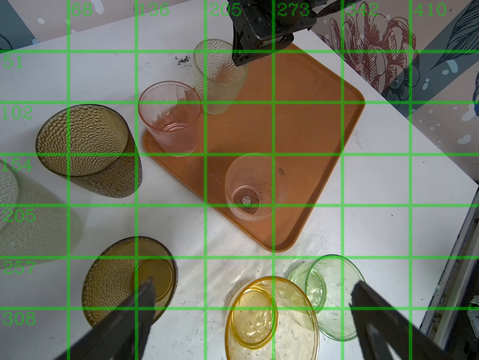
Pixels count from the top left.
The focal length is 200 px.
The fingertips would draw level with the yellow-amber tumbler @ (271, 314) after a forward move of 9.3 centimeters.
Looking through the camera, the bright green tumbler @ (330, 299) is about 26.3 centimeters away.
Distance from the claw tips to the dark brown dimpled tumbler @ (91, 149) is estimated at 26.3 centimeters.
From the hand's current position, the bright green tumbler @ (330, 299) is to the right.
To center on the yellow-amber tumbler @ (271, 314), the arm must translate right.
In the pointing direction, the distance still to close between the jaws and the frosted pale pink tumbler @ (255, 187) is 20.5 centimeters.
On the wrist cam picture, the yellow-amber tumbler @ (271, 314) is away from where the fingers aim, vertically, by 17.3 centimeters down.
